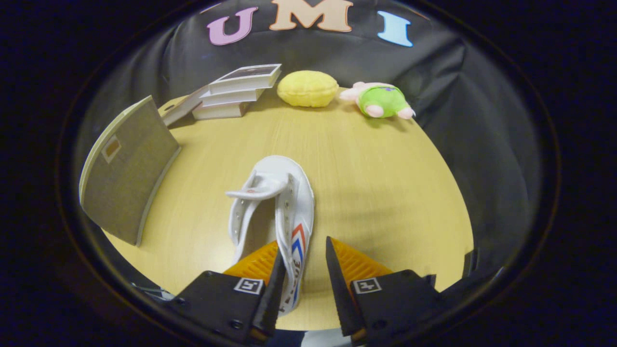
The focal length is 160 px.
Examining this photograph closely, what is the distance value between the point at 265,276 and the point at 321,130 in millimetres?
333

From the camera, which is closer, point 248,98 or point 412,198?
point 412,198

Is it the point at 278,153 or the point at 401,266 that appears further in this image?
the point at 278,153

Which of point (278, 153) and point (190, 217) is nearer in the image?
point (190, 217)

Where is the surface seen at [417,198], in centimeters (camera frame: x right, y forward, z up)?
(19.9, 24.9, -4.1)

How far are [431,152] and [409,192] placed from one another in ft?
0.711

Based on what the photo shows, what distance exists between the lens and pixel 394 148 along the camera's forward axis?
332 millimetres

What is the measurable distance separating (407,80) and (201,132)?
900 mm

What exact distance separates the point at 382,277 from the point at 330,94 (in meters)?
0.430

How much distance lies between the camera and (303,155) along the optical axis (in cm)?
28.4

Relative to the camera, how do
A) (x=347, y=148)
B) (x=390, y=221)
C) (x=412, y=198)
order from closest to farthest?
(x=390, y=221) < (x=412, y=198) < (x=347, y=148)

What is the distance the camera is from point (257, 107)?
1.293 feet

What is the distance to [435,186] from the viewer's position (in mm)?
274

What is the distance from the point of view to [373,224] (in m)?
0.212

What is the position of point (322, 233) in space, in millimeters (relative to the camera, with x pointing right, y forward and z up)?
(13, 197, -81)

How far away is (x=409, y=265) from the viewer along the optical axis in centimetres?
17.1

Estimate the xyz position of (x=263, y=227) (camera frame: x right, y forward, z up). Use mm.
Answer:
(-63, 190, -72)

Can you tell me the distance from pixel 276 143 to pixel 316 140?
8.2 centimetres

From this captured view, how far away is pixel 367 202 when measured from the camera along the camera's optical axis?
9.27 inches

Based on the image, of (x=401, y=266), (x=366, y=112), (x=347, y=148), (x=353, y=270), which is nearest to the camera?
(x=353, y=270)

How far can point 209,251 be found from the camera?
6.20 inches

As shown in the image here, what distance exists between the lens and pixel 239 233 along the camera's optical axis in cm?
15.2

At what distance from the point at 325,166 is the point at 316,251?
0.161m
